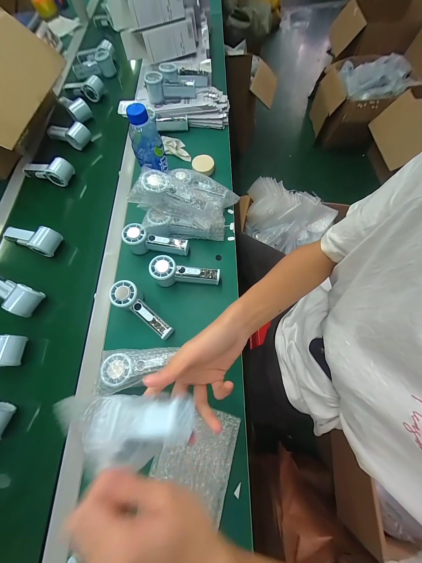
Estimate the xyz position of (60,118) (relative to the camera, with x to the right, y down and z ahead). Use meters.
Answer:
(-0.491, -0.532, 0.684)

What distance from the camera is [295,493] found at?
70.6 cm

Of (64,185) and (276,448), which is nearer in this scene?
(64,185)

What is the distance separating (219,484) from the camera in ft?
1.15

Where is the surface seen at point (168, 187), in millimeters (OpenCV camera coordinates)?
(-93, -203, 452)

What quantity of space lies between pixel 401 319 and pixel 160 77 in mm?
838

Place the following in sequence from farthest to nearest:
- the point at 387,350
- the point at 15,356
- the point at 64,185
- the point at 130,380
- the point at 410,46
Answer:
the point at 410,46 > the point at 64,185 > the point at 15,356 > the point at 130,380 > the point at 387,350

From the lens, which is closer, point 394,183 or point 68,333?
point 394,183

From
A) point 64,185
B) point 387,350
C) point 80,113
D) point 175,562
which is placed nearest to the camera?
point 175,562

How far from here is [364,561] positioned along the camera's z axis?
0.63m

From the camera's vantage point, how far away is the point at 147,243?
0.49 m

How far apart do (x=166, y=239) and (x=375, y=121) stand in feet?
4.93

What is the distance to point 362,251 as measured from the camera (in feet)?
0.95

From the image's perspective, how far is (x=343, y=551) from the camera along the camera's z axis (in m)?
0.63

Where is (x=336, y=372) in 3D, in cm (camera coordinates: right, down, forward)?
(19.1, 13.8, 31.8)

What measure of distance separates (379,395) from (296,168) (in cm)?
173.0

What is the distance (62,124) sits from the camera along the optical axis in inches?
27.36

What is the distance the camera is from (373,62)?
1.36m

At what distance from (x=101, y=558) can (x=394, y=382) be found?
30.7 cm

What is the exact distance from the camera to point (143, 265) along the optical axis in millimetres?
524

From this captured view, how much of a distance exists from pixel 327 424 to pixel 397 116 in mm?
1649

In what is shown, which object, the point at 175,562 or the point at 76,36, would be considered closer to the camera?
the point at 175,562

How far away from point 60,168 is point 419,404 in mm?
850
